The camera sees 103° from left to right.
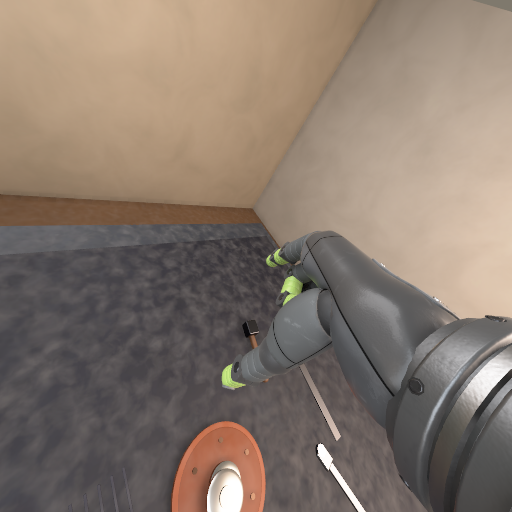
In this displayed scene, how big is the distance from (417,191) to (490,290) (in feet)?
2.85

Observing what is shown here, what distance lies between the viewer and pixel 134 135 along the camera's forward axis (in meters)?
1.59

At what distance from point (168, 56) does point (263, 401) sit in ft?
6.59

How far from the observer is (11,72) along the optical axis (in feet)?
3.55

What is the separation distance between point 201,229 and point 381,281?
3.525 ft

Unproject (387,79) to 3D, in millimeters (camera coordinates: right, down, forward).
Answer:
(1110, -1489, 1713)

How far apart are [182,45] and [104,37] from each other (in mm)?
440

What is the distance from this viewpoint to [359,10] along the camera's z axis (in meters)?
1.69

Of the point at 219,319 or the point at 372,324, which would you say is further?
the point at 219,319

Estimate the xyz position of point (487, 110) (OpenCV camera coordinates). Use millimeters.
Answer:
(1533, -964, 1345)

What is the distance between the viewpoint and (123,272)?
72.8 centimetres

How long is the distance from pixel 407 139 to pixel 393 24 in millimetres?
929

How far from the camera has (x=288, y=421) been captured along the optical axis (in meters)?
0.68

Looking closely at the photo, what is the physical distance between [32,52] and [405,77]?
8.087 ft

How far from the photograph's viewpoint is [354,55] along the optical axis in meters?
1.87

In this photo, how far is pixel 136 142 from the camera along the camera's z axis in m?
1.63

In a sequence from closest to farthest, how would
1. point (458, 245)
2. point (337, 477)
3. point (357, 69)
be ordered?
point (337, 477) < point (458, 245) < point (357, 69)

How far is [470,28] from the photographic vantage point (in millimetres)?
1357

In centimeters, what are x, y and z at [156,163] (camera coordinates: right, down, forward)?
(-90.4, -84.0, 184.4)

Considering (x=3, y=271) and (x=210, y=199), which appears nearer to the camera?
(x=3, y=271)

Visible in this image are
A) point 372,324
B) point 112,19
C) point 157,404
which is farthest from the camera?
point 112,19

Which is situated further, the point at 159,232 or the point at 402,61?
the point at 402,61

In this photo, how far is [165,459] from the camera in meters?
0.49
